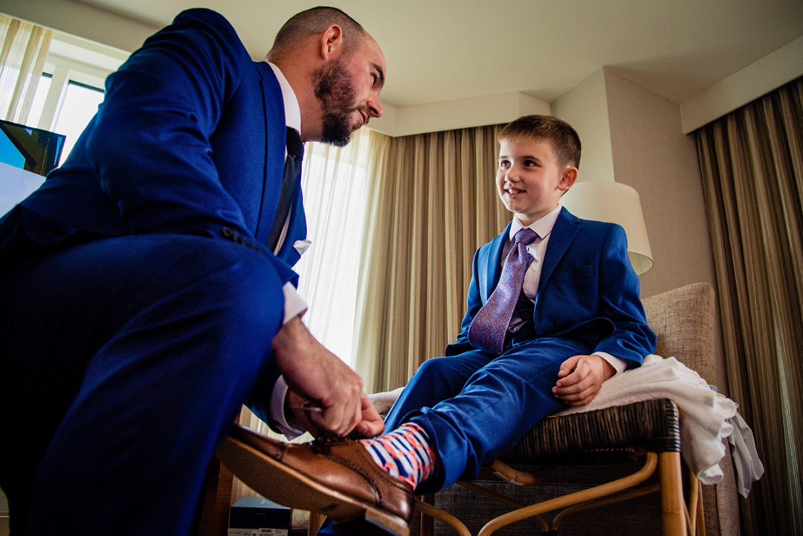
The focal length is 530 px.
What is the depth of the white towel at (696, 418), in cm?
95.5
